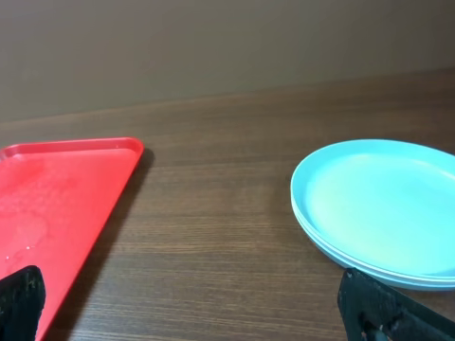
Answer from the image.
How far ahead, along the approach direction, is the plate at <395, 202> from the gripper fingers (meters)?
0.190 m
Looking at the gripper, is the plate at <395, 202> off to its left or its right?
right
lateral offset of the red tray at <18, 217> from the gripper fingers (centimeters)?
left 22.8 cm
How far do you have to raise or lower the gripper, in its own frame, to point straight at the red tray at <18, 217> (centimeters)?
down 15.1 cm
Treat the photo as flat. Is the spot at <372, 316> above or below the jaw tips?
below
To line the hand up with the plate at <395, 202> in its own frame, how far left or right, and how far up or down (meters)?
right 0.200 m and down 0.083 m
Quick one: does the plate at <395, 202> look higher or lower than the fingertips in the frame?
higher
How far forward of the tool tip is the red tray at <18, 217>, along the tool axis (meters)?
0.264 m
